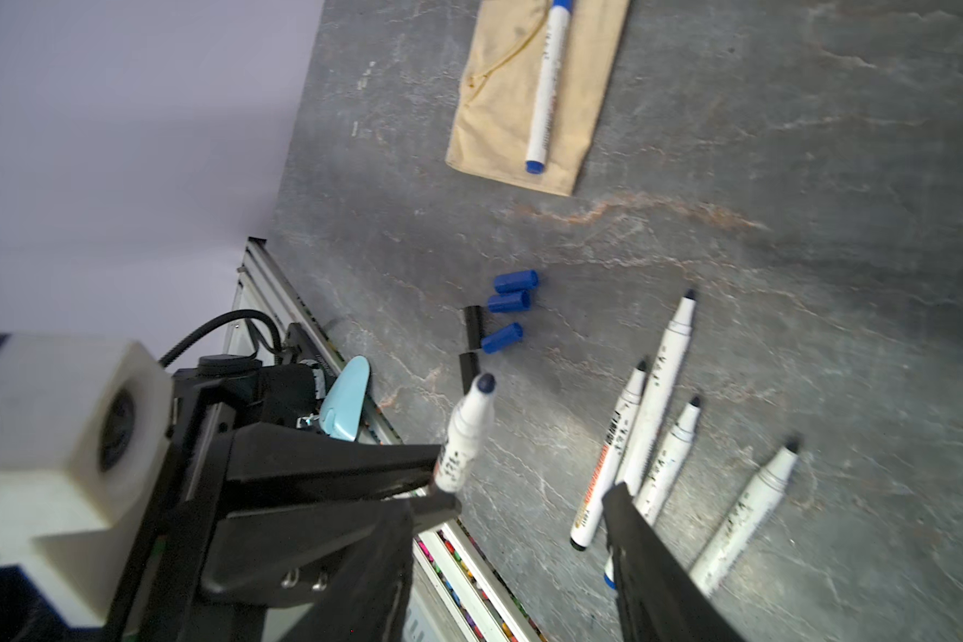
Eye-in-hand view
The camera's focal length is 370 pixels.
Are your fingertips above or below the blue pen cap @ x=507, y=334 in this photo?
The fingertips appear below the blue pen cap @ x=507, y=334 in the photo.
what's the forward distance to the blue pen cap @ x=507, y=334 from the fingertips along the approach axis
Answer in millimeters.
Estimated 182 mm.
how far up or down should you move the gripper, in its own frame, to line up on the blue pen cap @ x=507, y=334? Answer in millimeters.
It's 53 mm down.
